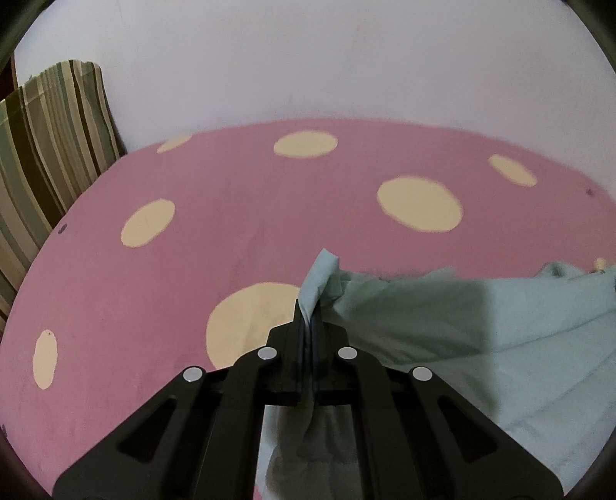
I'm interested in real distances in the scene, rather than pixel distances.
From the point at (288, 135) to the point at (387, 380) it is 0.470 metres.
The point at (264, 335) lies at a distance from the point at (402, 100) of about 0.574 metres.
The depth of the point at (288, 135) is 0.438 metres.
As far as I can tell, the point at (264, 335) is 0.176 metres from the camera.
